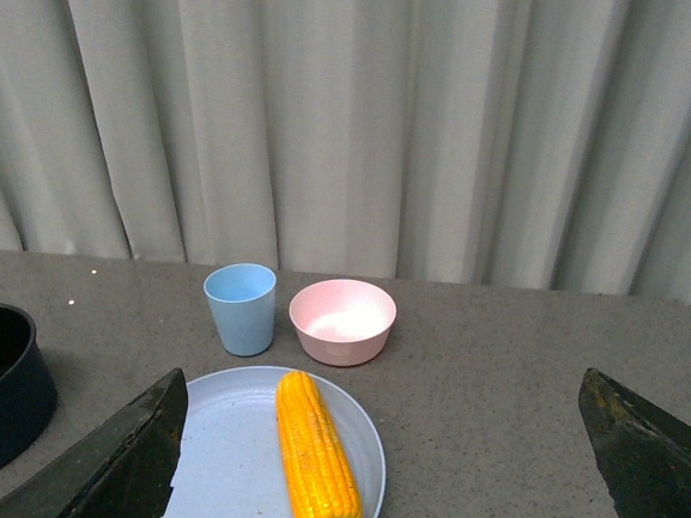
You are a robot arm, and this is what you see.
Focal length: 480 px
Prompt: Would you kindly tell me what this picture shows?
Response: A corn cob lies on a pale plate on a speckled grey-brown surface, with a blue cup and a pink bowl-like container behind it, a dark container at the left, a curtain in the background and dark gripper fingers at both sides.

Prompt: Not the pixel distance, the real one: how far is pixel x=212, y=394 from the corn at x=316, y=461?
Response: Approx. 152 millimetres

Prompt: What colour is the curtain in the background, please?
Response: Light grey

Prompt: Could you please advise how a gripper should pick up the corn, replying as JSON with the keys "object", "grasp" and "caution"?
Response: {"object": "corn", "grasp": "Close the fingers across its narrow width, near the middle of its length", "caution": "Grip gently but firmly so it does not roll or slip, and avoid pushing against the plate"}

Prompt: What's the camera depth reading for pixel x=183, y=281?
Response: Approx. 668 millimetres

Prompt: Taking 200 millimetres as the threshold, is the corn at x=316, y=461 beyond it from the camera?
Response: Yes

